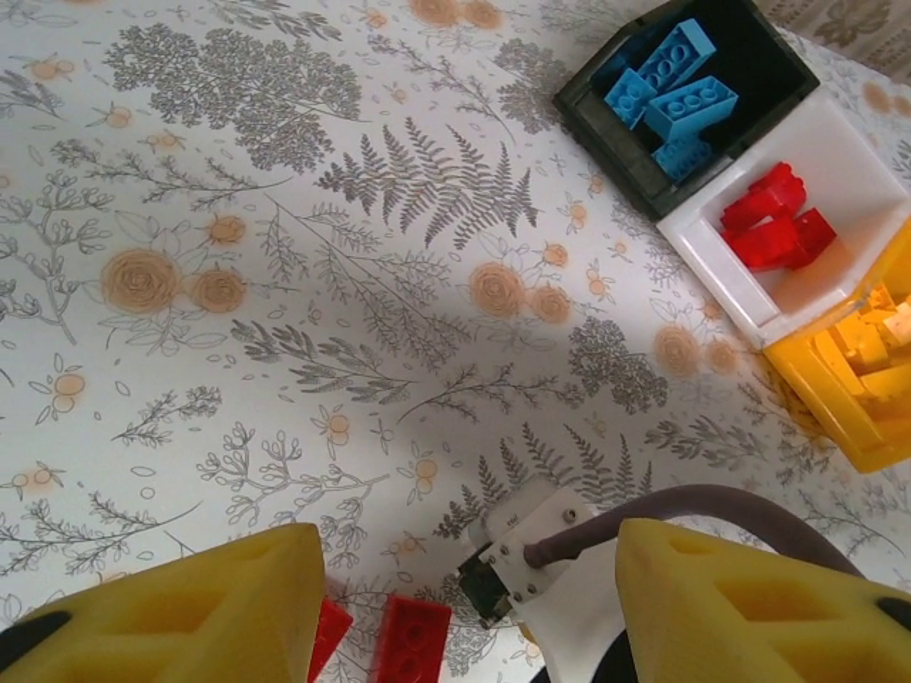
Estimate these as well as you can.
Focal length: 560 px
**Up or down relative to the camera picture to get the arm pointing at the red legos at <414, 642>?**
Down from the camera's view.

**Right or left: which way to slide the gripper toward the red legos at <414, 642>?**
I'm going with left.

**find the forward offset of the red legos at <414, 642> from the fingertips along the gripper's axis
A rough figure will do.**
12 centimetres forward.

